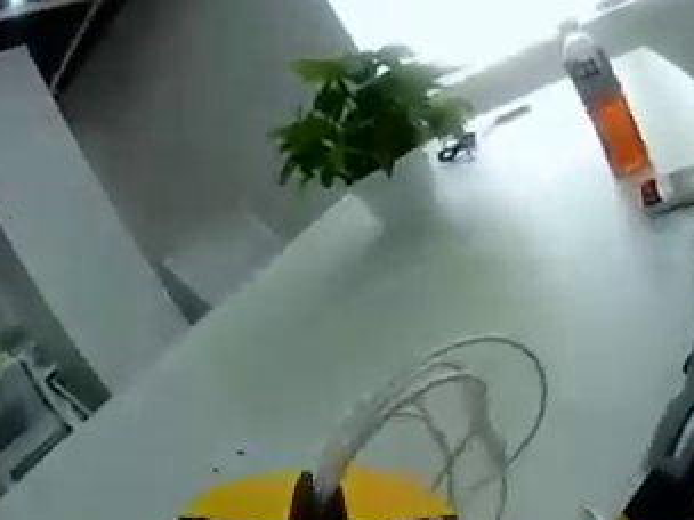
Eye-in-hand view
lens-to-spot at pixel (286, 384) distance	22.4 inches
camera depth of the spot at pixel (692, 466)	5.4 inches
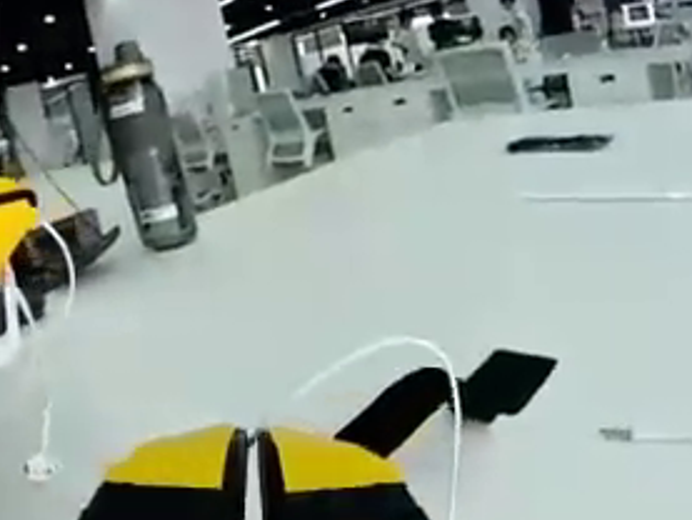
lens-to-spot at pixel (76, 508) distance	7.4 inches
camera depth of the spot at pixel (311, 393)	10.2 inches
